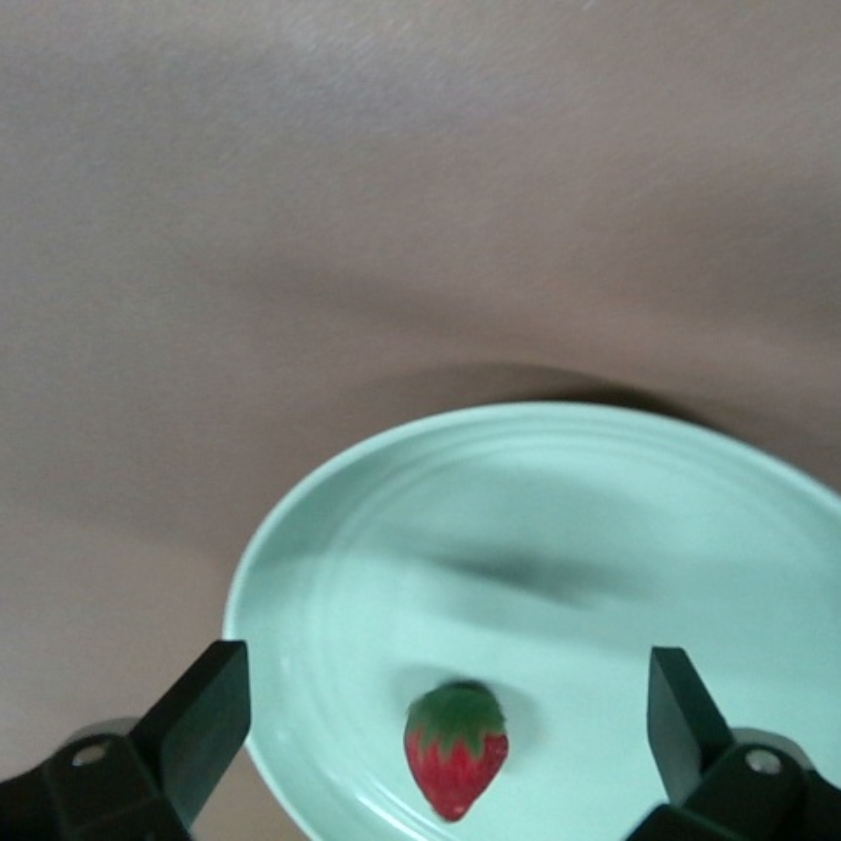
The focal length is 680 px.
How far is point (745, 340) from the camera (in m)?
0.16
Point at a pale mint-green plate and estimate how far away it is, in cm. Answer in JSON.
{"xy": [515, 547], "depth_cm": 18.8}
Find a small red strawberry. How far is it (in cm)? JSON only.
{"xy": [458, 743], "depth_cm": 20.0}
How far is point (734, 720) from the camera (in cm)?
19.3
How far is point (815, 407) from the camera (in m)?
0.16
